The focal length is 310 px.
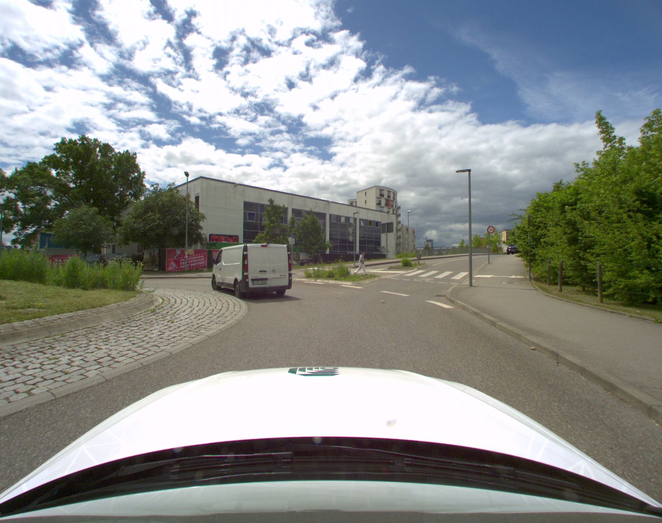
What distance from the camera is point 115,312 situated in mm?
6477

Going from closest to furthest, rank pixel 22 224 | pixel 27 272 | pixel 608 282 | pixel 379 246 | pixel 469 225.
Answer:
1. pixel 608 282
2. pixel 27 272
3. pixel 469 225
4. pixel 22 224
5. pixel 379 246

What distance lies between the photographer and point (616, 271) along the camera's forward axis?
835cm

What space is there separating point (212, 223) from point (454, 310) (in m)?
31.4

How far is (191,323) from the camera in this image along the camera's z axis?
6.38m

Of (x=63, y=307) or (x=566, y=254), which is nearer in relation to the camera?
(x=63, y=307)

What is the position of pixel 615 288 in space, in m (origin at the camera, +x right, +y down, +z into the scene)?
(7.35, 0.67, 8.60)

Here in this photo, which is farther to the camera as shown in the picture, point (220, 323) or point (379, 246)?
point (379, 246)

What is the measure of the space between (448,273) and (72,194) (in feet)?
141

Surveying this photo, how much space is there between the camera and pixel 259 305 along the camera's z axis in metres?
9.14

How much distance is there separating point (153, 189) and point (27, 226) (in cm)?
2463

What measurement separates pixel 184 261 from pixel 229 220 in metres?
11.2

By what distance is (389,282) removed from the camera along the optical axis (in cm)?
1653

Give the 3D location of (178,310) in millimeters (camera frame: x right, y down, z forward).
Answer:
(-4045, 1267, 7851)

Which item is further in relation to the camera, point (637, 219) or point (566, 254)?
point (566, 254)

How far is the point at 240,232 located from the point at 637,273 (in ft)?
115

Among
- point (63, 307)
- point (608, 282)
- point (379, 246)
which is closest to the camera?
point (63, 307)

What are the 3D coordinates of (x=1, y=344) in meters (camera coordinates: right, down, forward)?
(-5.05, 1.25, 4.37)

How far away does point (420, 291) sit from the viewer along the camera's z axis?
42.0 ft

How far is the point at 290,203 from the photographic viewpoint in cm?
4311

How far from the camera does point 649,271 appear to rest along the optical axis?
8124mm

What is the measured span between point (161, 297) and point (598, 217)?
13.6 metres

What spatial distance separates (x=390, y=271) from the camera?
23.2m
